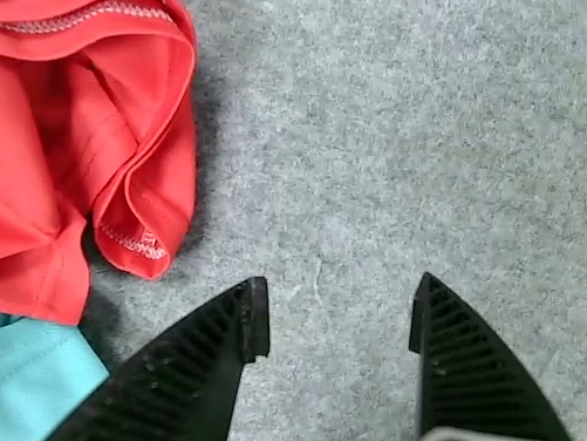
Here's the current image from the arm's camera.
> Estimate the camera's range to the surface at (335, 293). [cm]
That's 25.1cm.
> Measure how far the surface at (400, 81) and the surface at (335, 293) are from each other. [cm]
About 10.2cm.
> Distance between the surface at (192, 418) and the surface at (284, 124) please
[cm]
~16.7cm
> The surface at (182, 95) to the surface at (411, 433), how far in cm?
Estimated: 19.3cm.
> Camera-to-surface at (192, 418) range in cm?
Somewhere near 8.8cm.
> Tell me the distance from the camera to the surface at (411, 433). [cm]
It's 26.5cm away.
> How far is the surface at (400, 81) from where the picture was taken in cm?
That's 24.0cm.
